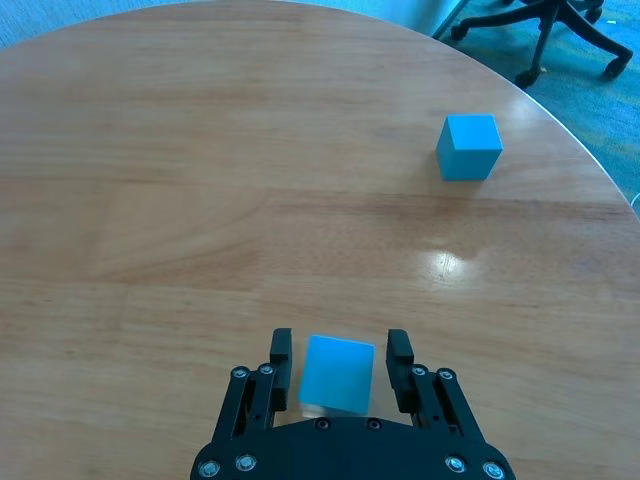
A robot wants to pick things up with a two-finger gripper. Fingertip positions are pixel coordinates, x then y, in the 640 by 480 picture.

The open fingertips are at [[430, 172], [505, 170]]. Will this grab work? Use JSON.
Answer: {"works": true}

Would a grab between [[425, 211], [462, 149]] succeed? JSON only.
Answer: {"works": false, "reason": "finger_hits_object"}

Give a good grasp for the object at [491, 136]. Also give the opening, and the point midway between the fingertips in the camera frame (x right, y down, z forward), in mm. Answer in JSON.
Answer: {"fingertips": [[424, 157], [502, 155]], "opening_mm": 53, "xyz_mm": [100, -59, 264]}

